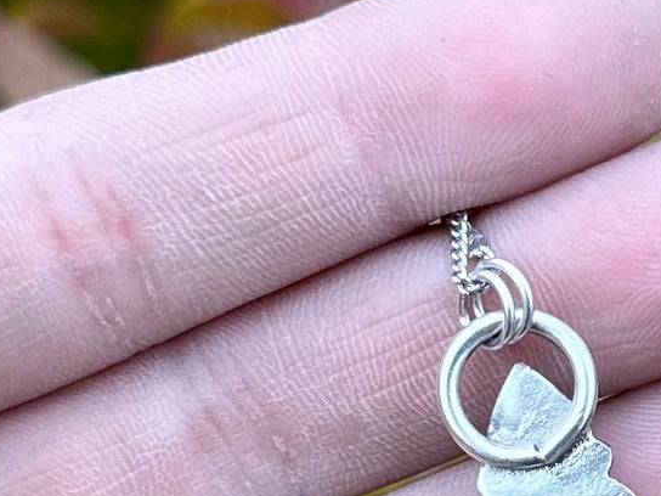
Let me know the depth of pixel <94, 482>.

19.7 centimeters

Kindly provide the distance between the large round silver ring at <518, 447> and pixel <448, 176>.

2.3 centimeters

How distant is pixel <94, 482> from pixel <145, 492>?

0.4 centimeters

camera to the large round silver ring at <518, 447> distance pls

19.2 centimeters

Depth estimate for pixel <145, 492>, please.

19.8 centimeters

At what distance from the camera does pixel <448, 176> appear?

19.0 centimeters

